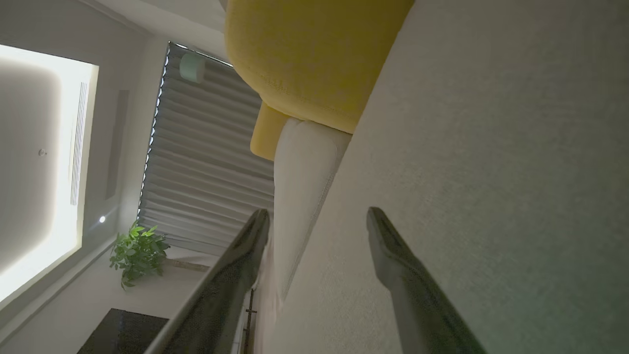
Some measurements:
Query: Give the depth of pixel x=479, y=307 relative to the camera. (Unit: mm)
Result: 138 mm
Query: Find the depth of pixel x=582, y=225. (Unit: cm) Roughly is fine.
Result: 11 cm
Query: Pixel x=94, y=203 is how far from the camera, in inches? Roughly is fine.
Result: 125 in
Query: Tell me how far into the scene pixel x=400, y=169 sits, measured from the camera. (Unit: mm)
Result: 242 mm
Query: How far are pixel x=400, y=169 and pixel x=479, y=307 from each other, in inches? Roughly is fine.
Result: 5 in
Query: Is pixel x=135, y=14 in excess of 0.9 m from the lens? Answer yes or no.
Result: Yes
